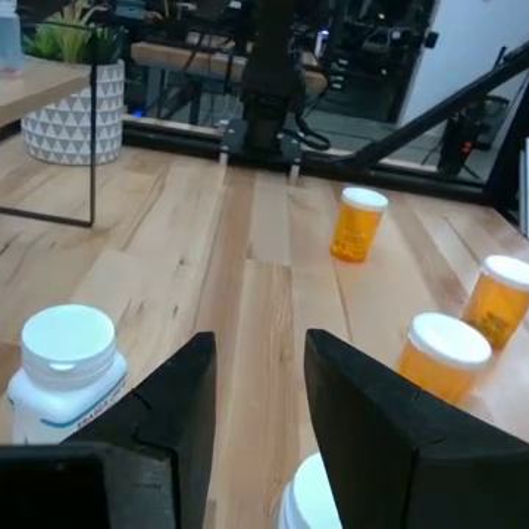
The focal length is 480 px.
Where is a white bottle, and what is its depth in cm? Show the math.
Location: (66, 387)
Opposite edges: (16, 374), (125, 374)
Size in the image = 125 - 16 = 109 px
Physical size ≈ 4.7 cm
Distance from the camera = focal length × physical size / size in the image = 480 × 4.7 / 109 = 20.7 cm
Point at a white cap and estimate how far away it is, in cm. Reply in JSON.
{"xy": [444, 338], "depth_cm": 26.9}
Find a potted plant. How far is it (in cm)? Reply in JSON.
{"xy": [72, 43], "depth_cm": 56.0}
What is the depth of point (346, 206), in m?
0.47
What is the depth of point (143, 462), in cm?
4.5
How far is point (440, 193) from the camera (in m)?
0.72
